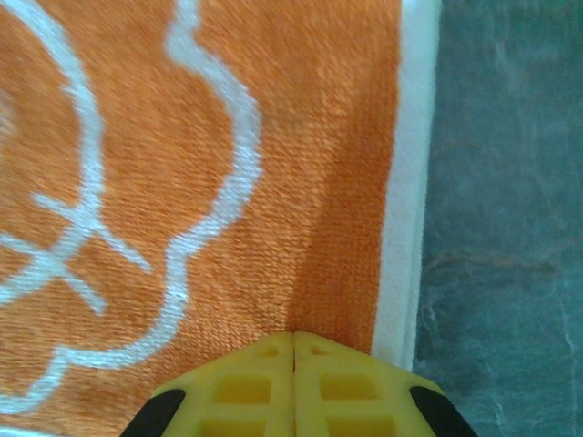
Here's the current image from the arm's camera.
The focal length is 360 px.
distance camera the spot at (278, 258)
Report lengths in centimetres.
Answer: It's 8.8 cm away.
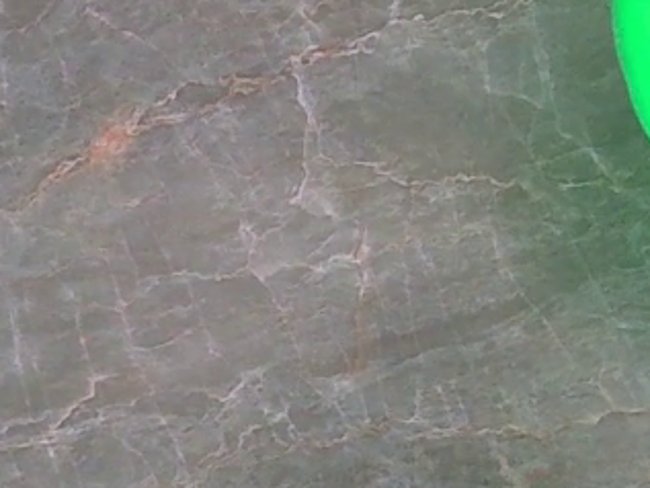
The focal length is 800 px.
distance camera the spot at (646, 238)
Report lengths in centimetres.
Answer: It's 22.4 cm away.
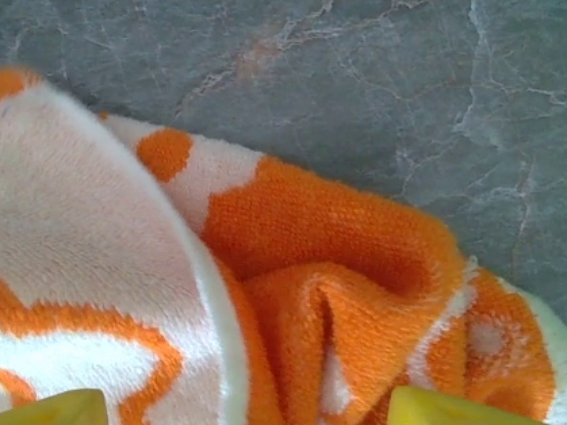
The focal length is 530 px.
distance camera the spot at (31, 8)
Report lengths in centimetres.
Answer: It's 16.6 cm away.
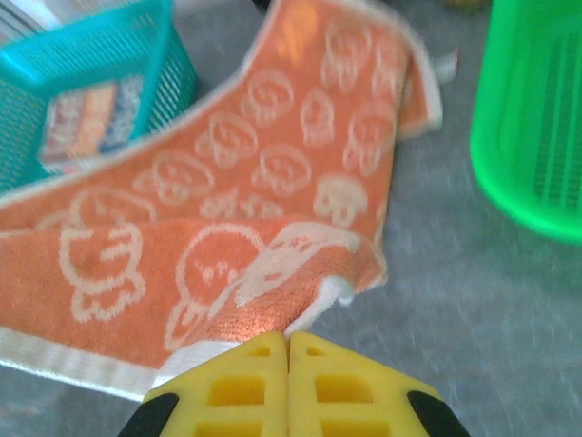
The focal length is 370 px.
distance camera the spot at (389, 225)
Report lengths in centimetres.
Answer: It's 34.3 cm away.
